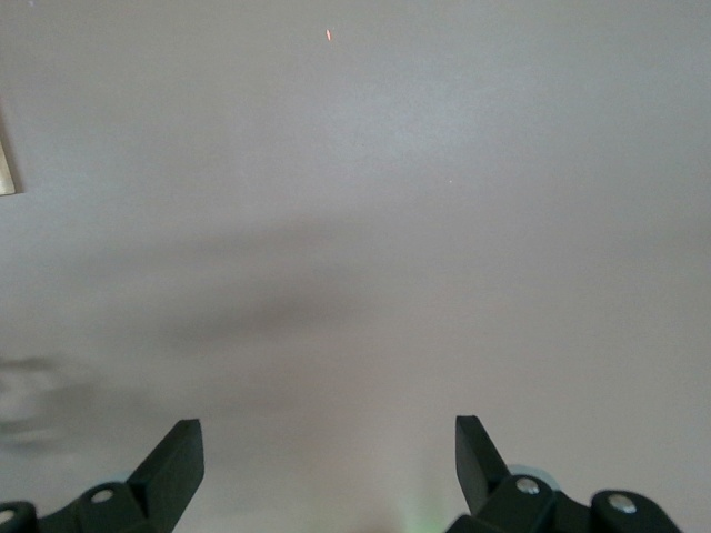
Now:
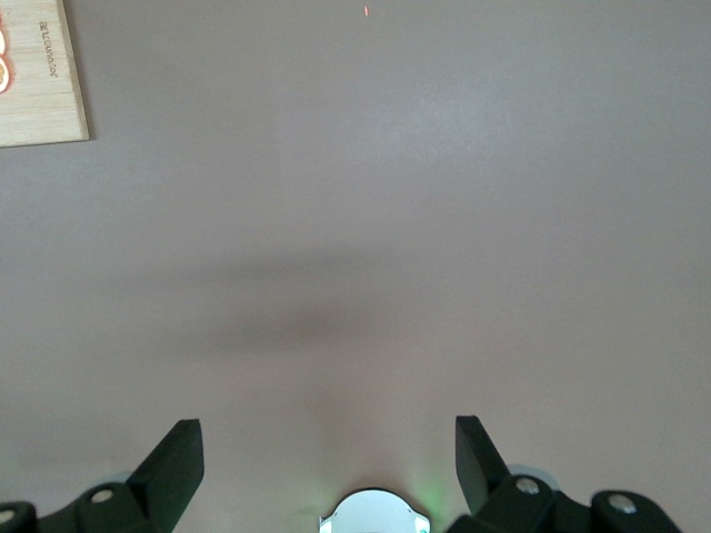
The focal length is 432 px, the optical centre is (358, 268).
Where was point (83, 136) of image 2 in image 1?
[7, 189]
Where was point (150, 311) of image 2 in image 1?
[105, 379]
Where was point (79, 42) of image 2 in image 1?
out of view
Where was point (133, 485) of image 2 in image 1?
on the gripper
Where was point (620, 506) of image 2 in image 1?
on the gripper
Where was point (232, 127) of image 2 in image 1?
[183, 171]
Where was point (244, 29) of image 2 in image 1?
[189, 60]
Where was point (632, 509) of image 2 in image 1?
on the gripper
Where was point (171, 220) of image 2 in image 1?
[121, 278]
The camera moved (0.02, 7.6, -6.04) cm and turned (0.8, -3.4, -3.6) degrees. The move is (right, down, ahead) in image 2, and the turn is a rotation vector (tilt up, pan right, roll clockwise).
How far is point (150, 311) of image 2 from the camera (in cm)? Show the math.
Same point in image 1: (105, 379)
Lens distortion: small
Without the rotation = (105, 379) rotated by (-0.8, 3.4, 3.6) degrees = (131, 367)
Shift in y = 367 - 311 = 56 px
Pixels from centre = 367 - 268 = 99 px
Depth = (focal length * move down - pixels from centre * move ahead) / shift = (432 * 7.6 - 99 * (-6.04)) / 56 = (3283.2 - (-597.96)) / 56 = 3881.16 / 56 = 69.3 cm
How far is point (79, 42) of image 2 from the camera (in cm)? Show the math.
Same point in image 1: out of view, so can't triangulate
Estimated depth ≈ 59.9 cm
